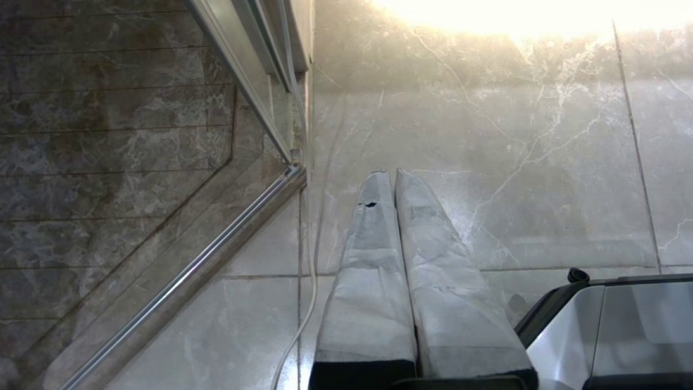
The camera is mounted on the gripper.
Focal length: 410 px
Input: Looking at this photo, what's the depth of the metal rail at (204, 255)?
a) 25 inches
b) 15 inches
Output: a
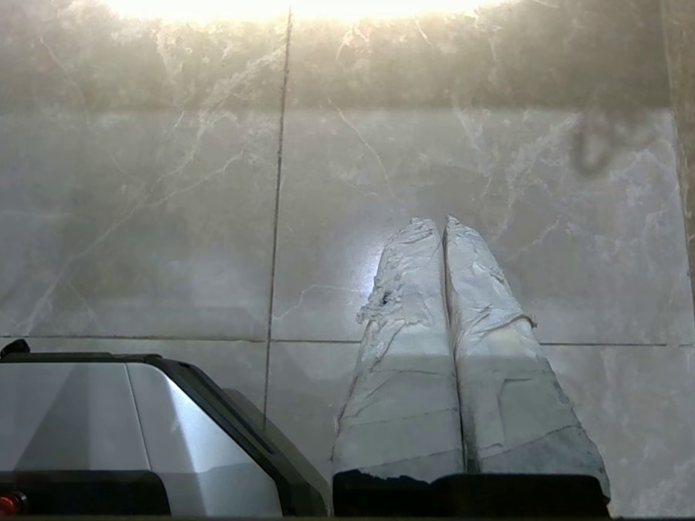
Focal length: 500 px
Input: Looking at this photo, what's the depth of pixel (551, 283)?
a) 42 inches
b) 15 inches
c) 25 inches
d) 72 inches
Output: c
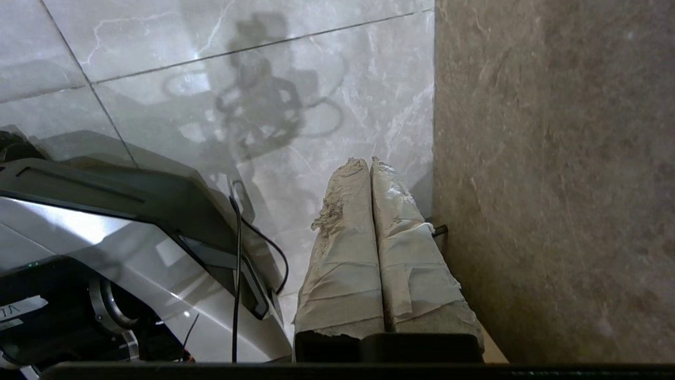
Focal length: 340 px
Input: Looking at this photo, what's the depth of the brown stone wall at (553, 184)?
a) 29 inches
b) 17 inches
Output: b
